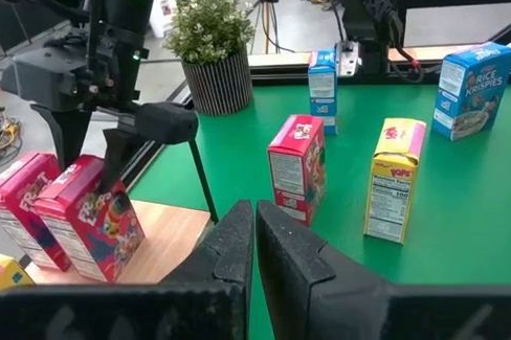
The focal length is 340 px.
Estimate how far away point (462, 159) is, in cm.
46.4
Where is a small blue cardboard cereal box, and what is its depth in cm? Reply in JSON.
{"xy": [476, 67], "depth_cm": 43.2}
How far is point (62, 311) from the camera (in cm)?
3.6
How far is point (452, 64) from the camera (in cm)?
44.9
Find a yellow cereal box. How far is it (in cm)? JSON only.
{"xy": [395, 161], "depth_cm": 31.8}
